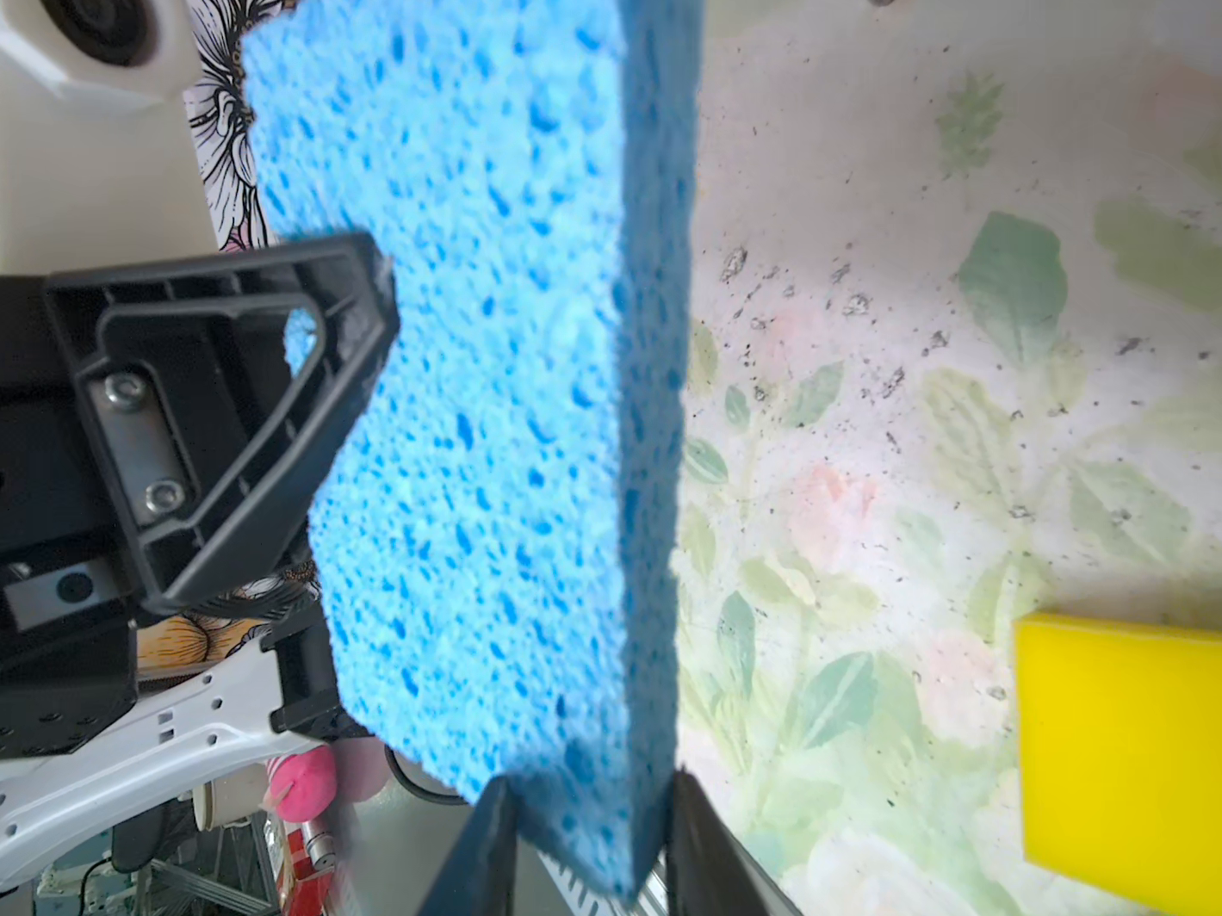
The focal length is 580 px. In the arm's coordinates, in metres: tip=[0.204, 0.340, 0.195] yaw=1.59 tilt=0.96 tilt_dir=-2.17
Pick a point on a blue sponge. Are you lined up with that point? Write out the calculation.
Blue sponge: pixel (475, 94)
Spot straight below the gripper: (969, 628)
Gap right in the image ~ 0.016 m (measured in the arm's xy plane; from this camera angle, the point appears left of the landing spot)
Gap up in the image ~ 0.089 m
Image right, in the arm's axes = (cos(yaw), sin(yaw)) = (cos(1.59), sin(1.59)) = (-0.019, 1.000)
Image up, in the arm's axes = (-sin(yaw), cos(yaw)) = (-1.000, -0.019)
Move = gap right * image right + gap up * image up = 0.016 * (-0.019, 1.000) + 0.089 * (-1.000, -0.019) = (-0.089, 0.014) m
Target = tip + move = (0.204, 0.340) + (-0.089, 0.014) = (0.115, 0.354) m
Length of the move = sqrt((-0.089)**2 + 0.014**2) = 0.090 m
Lined up (within 0.02 m)? 0.090 >= 0.02, so no
